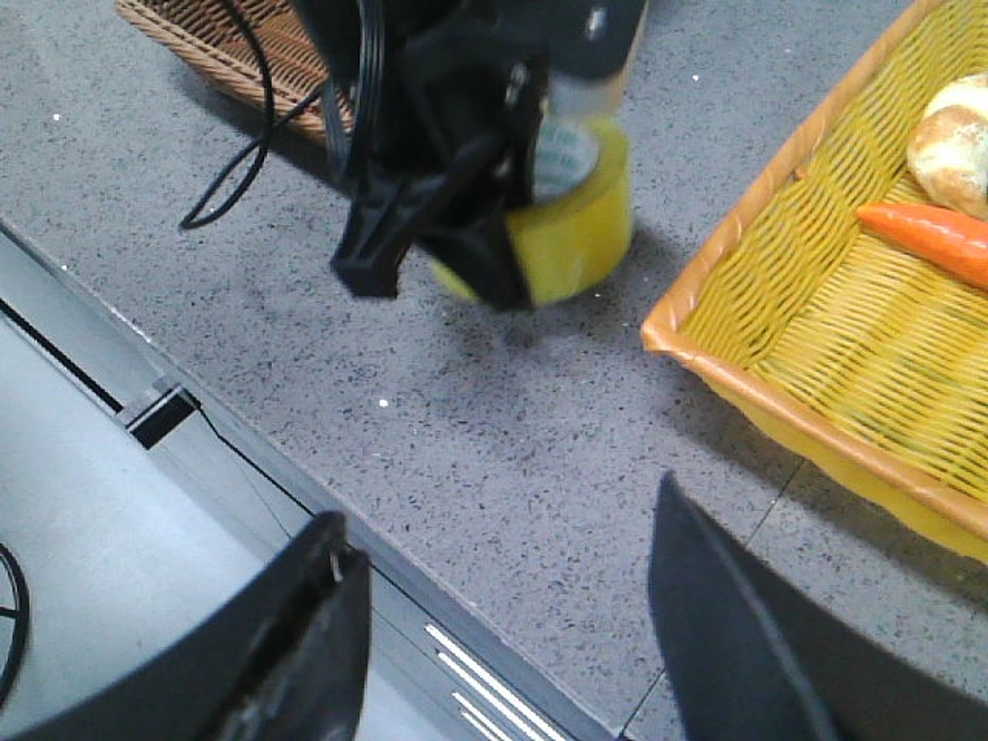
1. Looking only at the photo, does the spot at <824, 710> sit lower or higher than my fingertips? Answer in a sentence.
The spot at <824, 710> is lower in the photo.
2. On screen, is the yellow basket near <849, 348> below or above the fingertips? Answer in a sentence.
The yellow basket near <849, 348> appears above the fingertips in the 2D image.
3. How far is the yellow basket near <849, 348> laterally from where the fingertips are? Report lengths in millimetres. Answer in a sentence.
Taken left-right from the claw, the yellow basket near <849, 348> is located 170 millimetres to the right.
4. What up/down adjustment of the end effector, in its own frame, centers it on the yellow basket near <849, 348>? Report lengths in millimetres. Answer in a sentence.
The TCP, moving up or down in the gripper frame to center on the yellow basket near <849, 348>, needs to go 58 millimetres down.
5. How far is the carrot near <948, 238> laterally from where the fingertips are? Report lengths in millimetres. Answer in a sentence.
Taken left-right from the claw, the carrot near <948, 238> is located 225 millimetres to the right.
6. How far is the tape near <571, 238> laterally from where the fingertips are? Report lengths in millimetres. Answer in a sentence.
Taken left-right from the claw, the tape near <571, 238> is located 32 millimetres to the right.
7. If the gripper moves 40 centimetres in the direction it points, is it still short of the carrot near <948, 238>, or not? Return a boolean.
false
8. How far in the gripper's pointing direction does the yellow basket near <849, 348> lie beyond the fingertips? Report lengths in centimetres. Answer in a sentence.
The fingertips would come level with the yellow basket near <849, 348> after a forward move of 25.3 centimetres.
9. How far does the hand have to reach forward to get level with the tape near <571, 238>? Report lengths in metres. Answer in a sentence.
The gripper's remaining advance to be level with the tape near <571, 238> is 0.239 metres.
